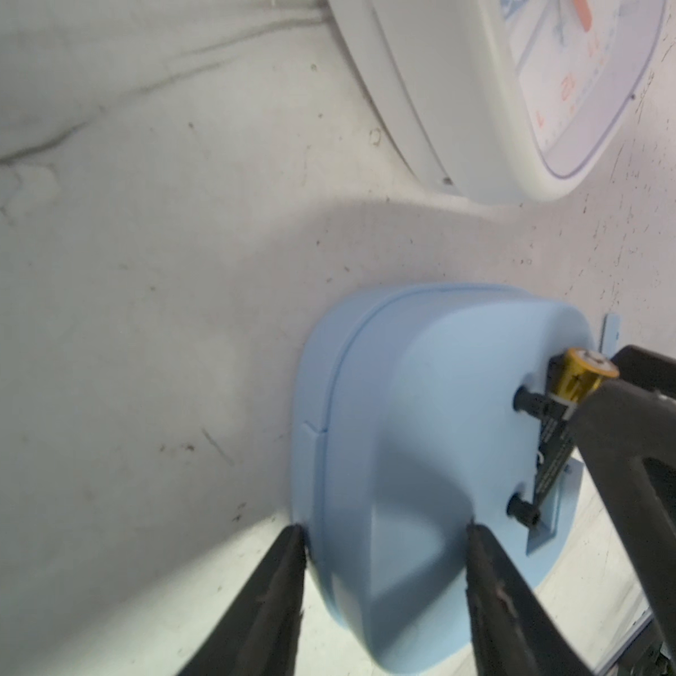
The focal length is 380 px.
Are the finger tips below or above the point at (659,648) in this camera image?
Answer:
In the camera image, the finger tips are above the point at (659,648).
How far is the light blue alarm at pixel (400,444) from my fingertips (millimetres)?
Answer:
The gap between the jaw tips and the light blue alarm at pixel (400,444) is about 35 millimetres.
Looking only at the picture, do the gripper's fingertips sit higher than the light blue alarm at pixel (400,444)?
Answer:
No.
